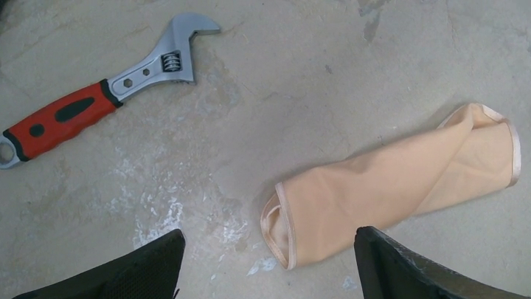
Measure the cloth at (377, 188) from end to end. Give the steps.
Physical size ~ 28.4 cm
Opposite edges: (262, 234), (517, 134)
Apparent size = sqrt((517 - 262)**2 + (234 - 134)**2) = 274 px
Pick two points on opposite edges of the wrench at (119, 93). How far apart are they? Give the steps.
Physical size ~ 24.6 cm
Opposite edges: (8, 168), (218, 27)
Apparent size = sqrt((218 - 8)**2 + (168 - 27)**2) = 253 px
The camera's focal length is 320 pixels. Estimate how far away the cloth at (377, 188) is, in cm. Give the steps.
Depth = focal length * physical size / apparent size = 320 * 28.4 / 274 = 33.2 cm
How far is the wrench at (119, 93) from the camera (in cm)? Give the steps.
Depth = focal length * physical size / apparent size = 320 * 24.6 / 253 = 31.1 cm
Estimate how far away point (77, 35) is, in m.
0.312
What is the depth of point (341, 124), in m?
0.341
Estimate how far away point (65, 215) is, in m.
0.318
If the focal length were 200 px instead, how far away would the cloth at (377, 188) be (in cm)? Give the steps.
Depth = focal length * physical size / apparent size = 200 * 28.4 / 274 = 20.7 cm
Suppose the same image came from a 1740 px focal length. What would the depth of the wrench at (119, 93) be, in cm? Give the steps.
Depth = focal length * physical size / apparent size = 1740 * 24.6 / 253 = 169.2 cm
